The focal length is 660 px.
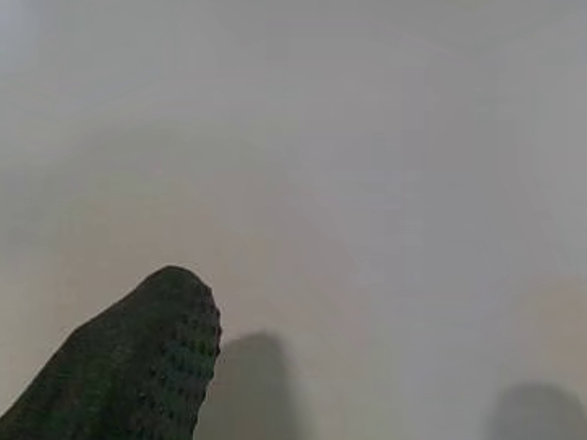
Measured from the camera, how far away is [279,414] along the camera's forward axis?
10.6 centimetres

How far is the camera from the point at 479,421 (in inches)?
4.10

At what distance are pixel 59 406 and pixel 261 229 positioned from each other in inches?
2.96

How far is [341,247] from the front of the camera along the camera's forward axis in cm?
13.3

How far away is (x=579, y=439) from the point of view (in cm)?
10.1

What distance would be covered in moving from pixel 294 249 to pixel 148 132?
0.166ft

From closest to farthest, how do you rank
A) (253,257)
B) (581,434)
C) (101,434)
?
(101,434) → (581,434) → (253,257)

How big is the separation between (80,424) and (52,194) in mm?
90

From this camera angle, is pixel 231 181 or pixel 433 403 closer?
pixel 433 403

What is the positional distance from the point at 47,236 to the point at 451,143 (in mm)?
92

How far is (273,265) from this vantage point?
0.130 metres

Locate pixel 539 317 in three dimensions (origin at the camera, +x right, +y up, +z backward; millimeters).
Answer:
(46, -18, -118)

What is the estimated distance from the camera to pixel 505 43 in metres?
0.195

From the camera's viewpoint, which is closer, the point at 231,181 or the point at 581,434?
the point at 581,434

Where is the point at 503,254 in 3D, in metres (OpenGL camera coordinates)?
(0.043, -0.007, -0.131)

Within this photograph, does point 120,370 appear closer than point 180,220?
Yes

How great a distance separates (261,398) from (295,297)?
0.022 m

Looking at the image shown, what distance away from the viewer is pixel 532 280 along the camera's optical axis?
12.5 centimetres

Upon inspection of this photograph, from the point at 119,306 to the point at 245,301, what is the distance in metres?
0.041

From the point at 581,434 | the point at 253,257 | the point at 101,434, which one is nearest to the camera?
the point at 101,434

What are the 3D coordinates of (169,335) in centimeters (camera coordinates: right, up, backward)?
(-1.5, -1.4, -8.1)

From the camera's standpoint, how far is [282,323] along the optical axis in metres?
0.120

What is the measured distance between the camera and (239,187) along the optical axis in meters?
0.146
